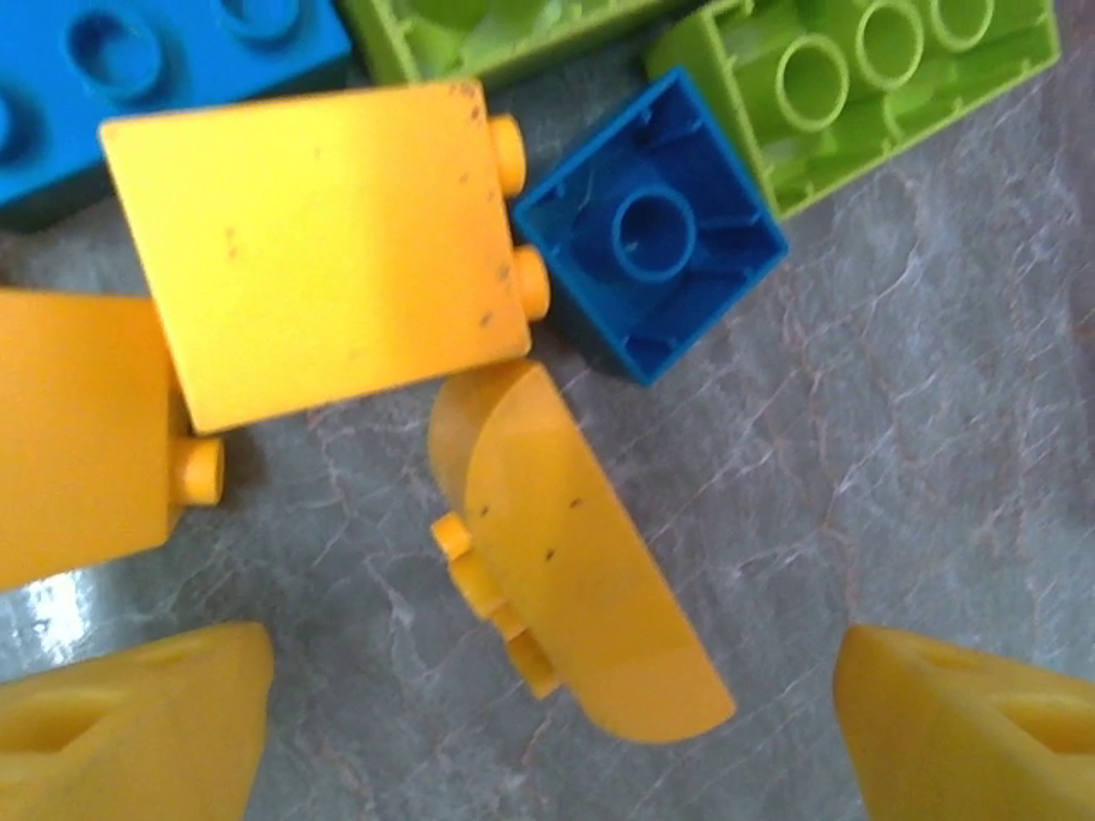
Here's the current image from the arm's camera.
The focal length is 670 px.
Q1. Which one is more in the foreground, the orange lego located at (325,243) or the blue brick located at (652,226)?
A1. The orange lego.

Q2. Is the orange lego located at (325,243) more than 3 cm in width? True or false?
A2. True.

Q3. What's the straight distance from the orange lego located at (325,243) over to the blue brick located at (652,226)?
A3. Around 5.1 cm.

